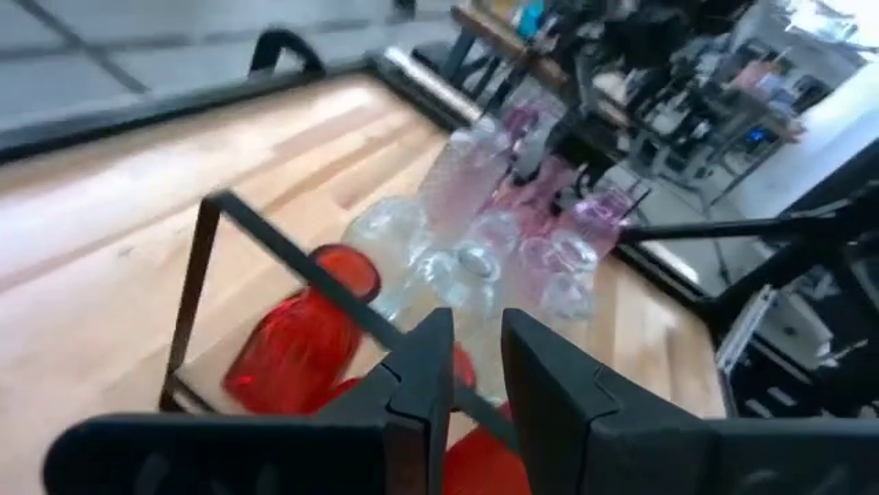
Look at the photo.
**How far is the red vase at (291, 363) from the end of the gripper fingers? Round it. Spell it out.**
six inches

